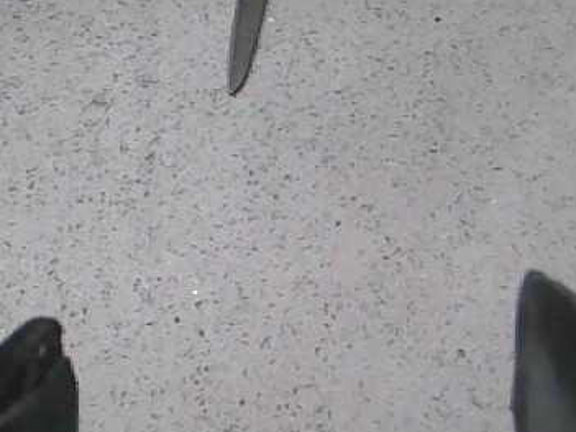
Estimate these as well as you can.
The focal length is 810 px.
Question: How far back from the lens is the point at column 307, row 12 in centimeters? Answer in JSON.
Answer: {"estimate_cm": 38.3}

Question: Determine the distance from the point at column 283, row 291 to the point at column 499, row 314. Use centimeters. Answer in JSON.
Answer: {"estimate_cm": 8.3}

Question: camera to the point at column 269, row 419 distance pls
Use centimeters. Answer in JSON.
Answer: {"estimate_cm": 28.1}

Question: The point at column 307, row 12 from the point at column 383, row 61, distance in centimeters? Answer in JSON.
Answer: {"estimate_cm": 4.5}

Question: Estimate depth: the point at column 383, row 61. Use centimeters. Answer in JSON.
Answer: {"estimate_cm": 37.2}

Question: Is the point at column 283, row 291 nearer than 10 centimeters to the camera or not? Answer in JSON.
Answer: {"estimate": false}

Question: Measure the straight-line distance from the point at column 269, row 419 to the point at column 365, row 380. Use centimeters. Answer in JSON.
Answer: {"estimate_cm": 3.7}

